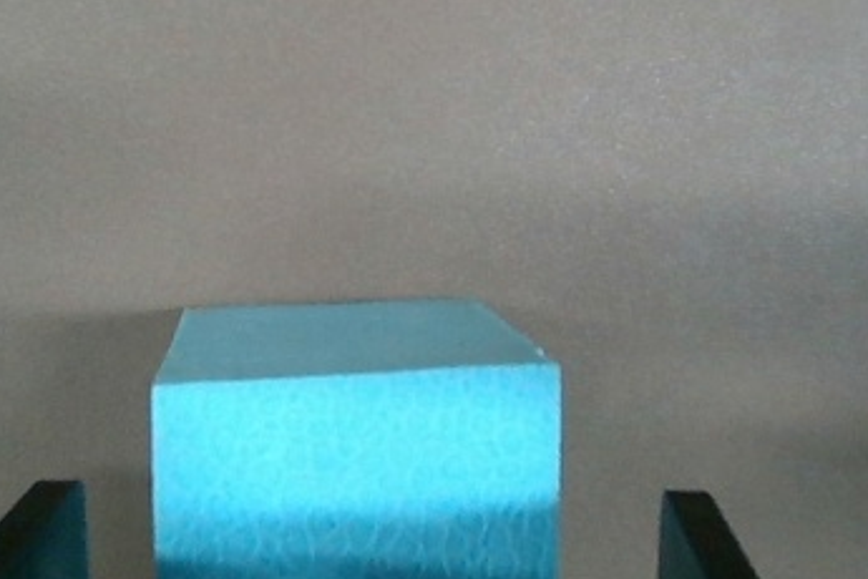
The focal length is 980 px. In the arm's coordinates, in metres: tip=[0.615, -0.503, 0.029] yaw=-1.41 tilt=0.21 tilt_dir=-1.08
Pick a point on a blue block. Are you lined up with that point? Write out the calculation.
Blue block: at (356, 527)
Where the gripper would land: (374, 538)
Offset right in the image: about -0.006 m
Offset up in the image: about 0.013 m
Image right, in the arm's axes = (cos(yaw), sin(yaw)) = (cos(-1.41), sin(-1.41)) = (0.160, -0.987)
Image up, in the arm's axes = (-sin(yaw), cos(yaw)) = (0.987, 0.160)
Move = offset right * image right + offset up * image up = -0.006 * (0.160, -0.987) + 0.013 * (0.987, 0.160) = (0.012, 0.008) m
Target = tip + move = (0.615, -0.503) + (0.012, 0.008) = (0.627, -0.495) m
Distance to move = sqrt(0.012^2 + 0.008^2) = 0.014 m
Lined up (within 0.02 m)? 0.014 < 0.02, so yes
